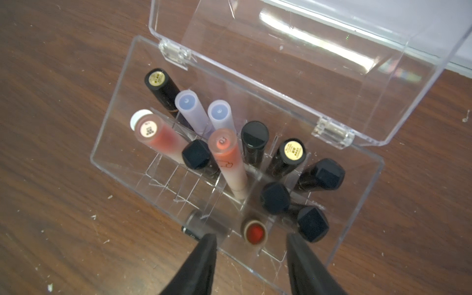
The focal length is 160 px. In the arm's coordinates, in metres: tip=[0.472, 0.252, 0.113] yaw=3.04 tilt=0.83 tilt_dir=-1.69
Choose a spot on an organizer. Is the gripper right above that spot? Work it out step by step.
Organizer: at (330, 75)
Spot straight below the gripper: (242, 229)
Offset right in the image ~ 0.124 m
Offset up in the image ~ 0.193 m
Image right, in the arm's axes = (cos(yaw), sin(yaw)) = (cos(3.04), sin(3.04)) = (-0.995, 0.101)
Image up, in the arm's axes = (-sin(yaw), cos(yaw)) = (-0.101, -0.995)
Move = offset right * image right + offset up * image up = 0.124 * (-0.995, 0.101) + 0.193 * (-0.101, -0.995) = (-0.143, -0.180) m
Target = tip + move = (0.472, 0.252) + (-0.143, -0.180) = (0.329, 0.072) m
Distance to move = sqrt((-0.143)**2 + (-0.180)**2) = 0.230 m
Lined up (within 0.02 m)? 0.230 >= 0.02, so no
